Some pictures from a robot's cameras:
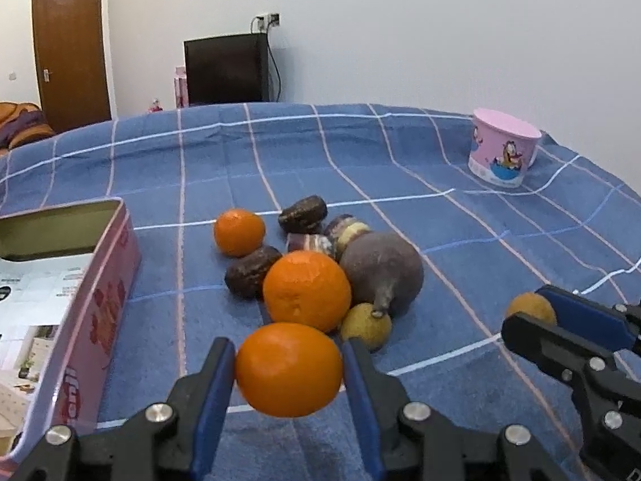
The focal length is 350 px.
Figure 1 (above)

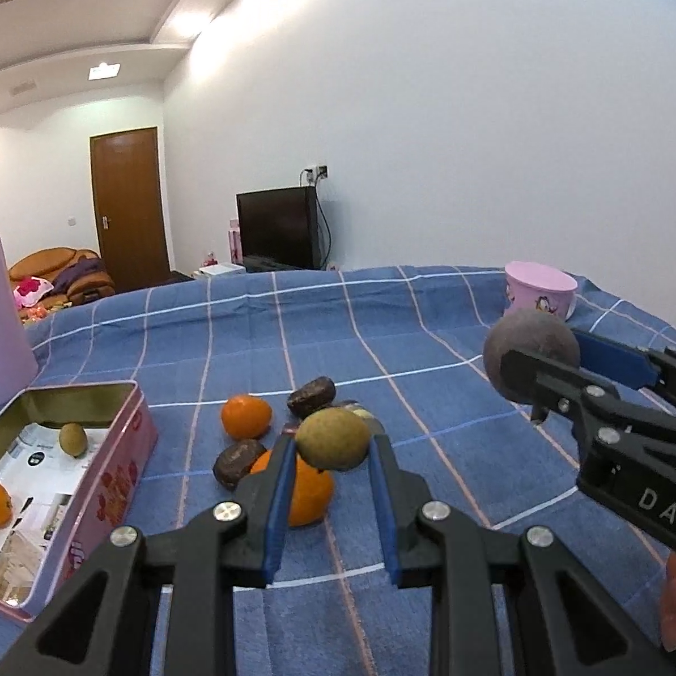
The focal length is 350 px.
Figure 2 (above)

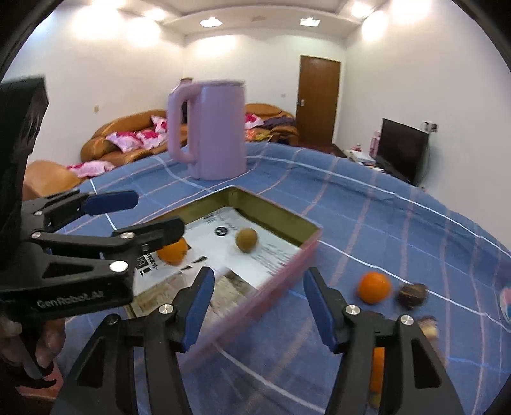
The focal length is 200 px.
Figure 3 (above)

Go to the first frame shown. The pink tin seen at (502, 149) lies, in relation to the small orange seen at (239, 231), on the right side of it in the image.
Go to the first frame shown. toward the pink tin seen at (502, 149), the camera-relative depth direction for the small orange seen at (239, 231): farther
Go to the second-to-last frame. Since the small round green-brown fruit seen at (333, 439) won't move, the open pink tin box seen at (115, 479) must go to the right in the image to meet it.
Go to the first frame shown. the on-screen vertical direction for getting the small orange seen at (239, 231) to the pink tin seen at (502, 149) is up
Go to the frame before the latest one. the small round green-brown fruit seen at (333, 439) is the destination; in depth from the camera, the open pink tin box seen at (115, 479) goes closer
